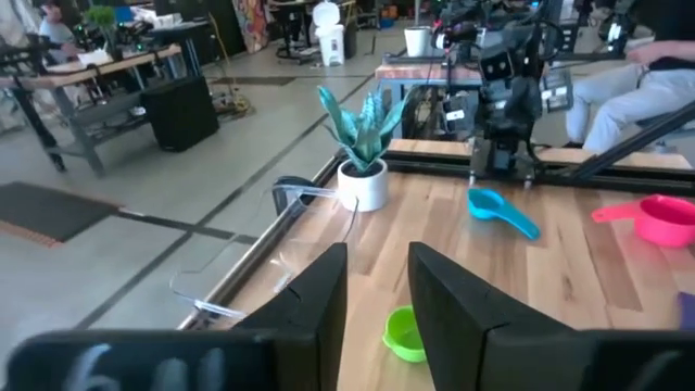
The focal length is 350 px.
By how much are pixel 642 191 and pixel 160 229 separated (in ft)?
7.79

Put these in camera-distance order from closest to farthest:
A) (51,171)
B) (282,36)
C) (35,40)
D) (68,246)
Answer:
(68,246) < (35,40) < (51,171) < (282,36)

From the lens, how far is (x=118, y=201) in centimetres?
259.4

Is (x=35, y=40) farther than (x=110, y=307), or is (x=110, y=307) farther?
(x=35, y=40)

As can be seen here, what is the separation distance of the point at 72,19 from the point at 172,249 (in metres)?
2.25

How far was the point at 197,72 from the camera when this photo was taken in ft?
11.81

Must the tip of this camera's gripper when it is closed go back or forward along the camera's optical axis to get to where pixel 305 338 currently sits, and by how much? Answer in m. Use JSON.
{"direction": "back", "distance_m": 0.058}

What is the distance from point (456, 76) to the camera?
1.64 meters

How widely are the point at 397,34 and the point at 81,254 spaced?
4.95 m

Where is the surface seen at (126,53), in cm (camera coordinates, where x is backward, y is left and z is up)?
(-282.1, 180.8, 117.4)

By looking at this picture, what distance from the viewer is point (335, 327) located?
0.248 feet

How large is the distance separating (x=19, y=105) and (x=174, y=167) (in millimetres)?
1288

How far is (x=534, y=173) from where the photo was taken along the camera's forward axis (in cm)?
70.5

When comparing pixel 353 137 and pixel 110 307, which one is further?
pixel 110 307

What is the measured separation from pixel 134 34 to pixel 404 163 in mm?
3223

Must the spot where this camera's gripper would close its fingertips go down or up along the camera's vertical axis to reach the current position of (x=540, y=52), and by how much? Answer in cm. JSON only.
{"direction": "up", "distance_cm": 24.6}

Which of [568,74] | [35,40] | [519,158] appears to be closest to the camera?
[568,74]

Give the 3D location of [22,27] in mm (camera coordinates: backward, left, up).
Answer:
(-2717, 2546, 1330)

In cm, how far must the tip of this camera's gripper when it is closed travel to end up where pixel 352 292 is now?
42.4

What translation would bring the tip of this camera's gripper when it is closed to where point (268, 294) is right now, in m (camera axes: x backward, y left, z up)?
(-0.417, 0.131, -0.125)

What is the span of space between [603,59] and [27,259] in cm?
322.4

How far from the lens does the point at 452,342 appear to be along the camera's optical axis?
0.07 meters

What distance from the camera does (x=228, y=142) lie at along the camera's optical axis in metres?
3.41

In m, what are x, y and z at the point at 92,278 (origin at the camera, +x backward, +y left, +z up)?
(-1.876, 1.384, -0.431)

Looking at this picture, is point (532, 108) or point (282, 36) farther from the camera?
point (282, 36)

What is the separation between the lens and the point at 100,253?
2072 mm

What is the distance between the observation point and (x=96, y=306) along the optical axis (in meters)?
1.70
